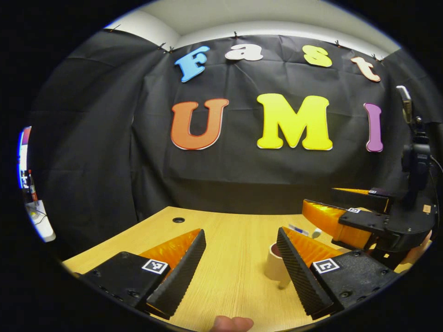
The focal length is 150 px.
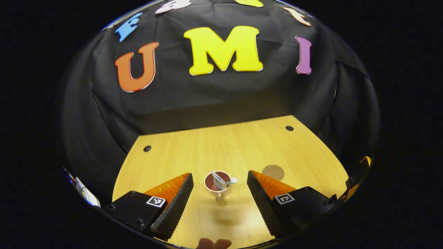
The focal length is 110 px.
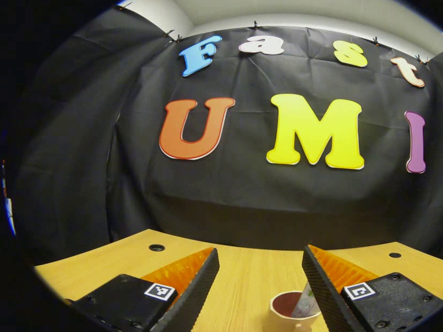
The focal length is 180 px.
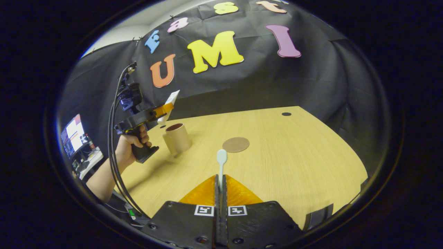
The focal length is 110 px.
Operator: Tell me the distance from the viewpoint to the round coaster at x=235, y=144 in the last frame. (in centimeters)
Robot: 34.3 centimetres
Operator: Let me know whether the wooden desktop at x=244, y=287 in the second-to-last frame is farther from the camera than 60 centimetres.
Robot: No
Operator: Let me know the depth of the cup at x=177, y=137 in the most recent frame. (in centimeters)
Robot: 33.9 centimetres
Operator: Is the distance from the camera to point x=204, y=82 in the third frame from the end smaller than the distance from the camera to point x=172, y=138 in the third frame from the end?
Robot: Yes
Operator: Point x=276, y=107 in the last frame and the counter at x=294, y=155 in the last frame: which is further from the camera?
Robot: Point x=276, y=107 in the last frame
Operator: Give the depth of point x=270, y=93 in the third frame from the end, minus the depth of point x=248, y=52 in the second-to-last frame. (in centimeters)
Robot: -11.6 centimetres
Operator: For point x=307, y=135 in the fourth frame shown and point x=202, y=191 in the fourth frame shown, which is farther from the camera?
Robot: Point x=307, y=135 in the fourth frame shown
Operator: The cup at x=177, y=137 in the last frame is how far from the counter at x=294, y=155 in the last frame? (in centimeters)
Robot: 35.0 centimetres
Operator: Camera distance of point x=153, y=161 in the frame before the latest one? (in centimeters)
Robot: 61.2 centimetres
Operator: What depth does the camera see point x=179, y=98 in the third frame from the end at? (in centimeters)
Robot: 47.6 centimetres
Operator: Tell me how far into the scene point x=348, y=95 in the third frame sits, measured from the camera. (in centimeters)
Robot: 47.0 centimetres
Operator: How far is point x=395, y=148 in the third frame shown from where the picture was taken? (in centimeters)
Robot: 37.8 centimetres
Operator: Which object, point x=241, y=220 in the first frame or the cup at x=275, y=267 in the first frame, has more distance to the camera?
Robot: Point x=241, y=220 in the first frame
